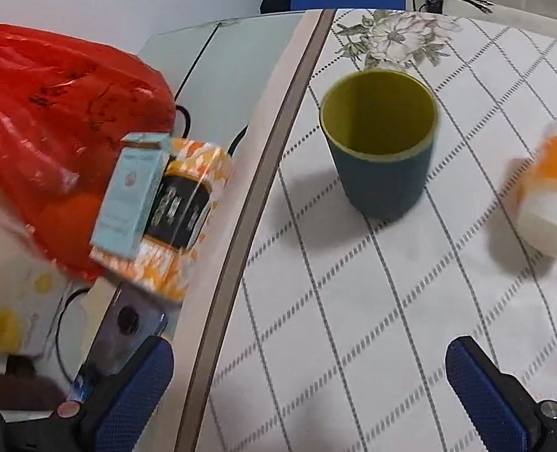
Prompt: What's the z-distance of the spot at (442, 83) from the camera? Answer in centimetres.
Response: Approx. 29cm.

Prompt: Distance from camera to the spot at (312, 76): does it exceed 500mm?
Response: No.

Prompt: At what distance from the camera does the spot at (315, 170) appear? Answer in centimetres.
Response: Approx. 29cm.

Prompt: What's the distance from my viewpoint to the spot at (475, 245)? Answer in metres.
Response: Approx. 0.23m.

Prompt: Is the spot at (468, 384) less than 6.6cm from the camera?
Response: No.

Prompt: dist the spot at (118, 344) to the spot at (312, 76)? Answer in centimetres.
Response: Approx. 34cm.

